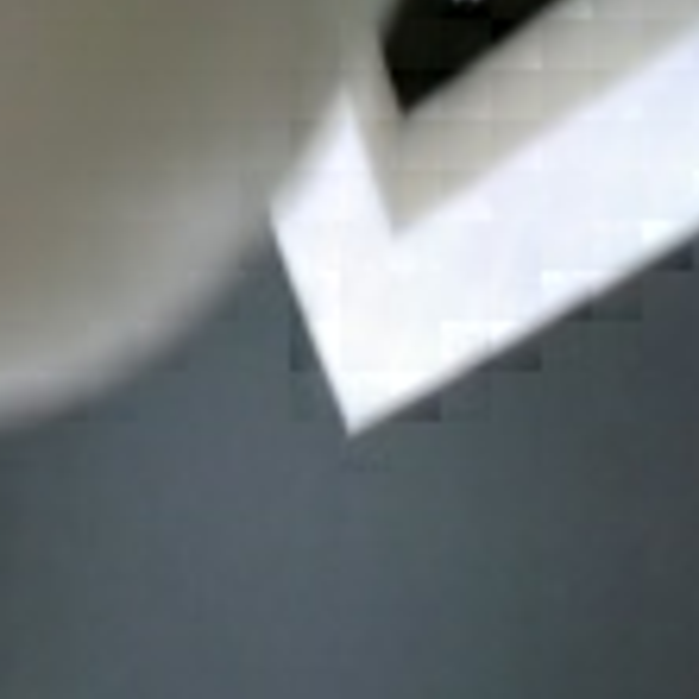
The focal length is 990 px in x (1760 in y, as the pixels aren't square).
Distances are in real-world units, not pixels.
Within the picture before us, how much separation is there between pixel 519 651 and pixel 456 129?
0.317 ft

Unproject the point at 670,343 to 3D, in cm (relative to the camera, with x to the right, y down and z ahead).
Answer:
(6.7, -0.1, 21.9)

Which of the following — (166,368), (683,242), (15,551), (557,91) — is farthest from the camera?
(15,551)

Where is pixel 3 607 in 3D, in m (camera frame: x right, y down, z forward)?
(-0.095, 0.040, 0.269)

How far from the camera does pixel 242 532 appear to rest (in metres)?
0.250

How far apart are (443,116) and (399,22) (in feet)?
0.044

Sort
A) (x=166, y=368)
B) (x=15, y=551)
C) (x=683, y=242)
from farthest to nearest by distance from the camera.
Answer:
(x=15, y=551), (x=166, y=368), (x=683, y=242)

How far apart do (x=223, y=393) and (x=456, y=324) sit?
70 millimetres

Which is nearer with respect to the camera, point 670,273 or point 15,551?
point 670,273

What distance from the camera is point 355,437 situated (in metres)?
0.237

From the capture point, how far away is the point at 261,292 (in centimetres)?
22.7

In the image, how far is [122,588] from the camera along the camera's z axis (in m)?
0.261

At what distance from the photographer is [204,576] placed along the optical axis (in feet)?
0.841

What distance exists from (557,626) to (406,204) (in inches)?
3.59

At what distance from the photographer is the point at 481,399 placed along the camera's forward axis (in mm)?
229

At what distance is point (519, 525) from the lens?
0.239 m

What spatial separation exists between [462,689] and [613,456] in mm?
54

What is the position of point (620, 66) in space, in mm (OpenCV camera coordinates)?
(45, -27, 169)

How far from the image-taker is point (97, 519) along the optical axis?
255mm

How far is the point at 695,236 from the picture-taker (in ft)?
0.691

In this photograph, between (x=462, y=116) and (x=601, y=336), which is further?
(x=601, y=336)

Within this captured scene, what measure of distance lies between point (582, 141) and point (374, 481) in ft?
0.276
